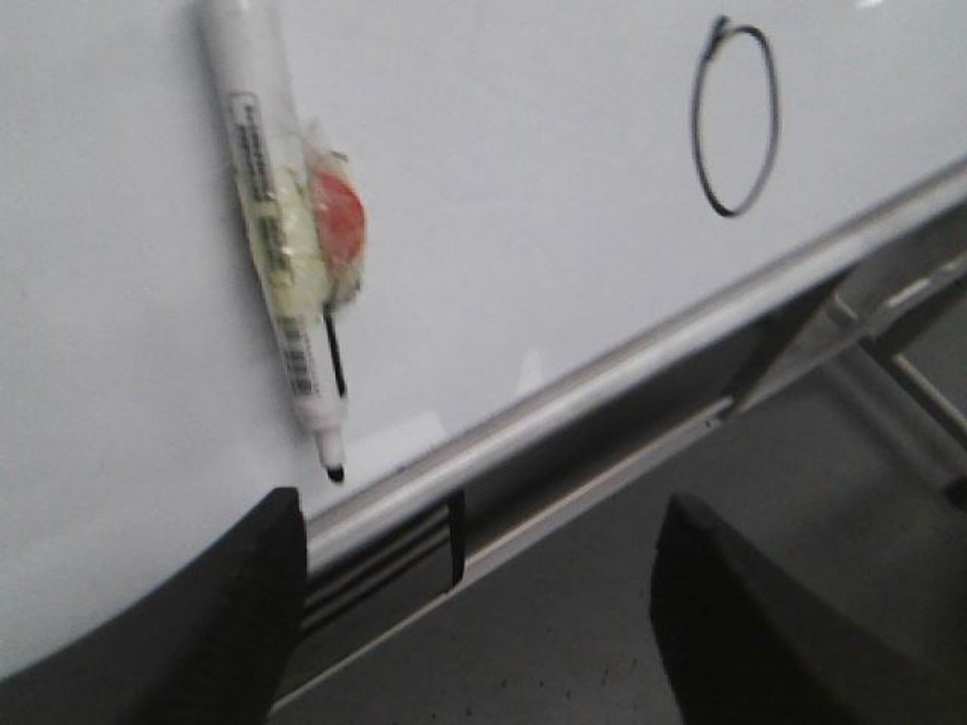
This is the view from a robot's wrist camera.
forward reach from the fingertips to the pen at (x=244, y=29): 75 mm.
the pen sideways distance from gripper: Left 50 mm.
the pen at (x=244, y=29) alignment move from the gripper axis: Left 50 mm, up 76 mm.
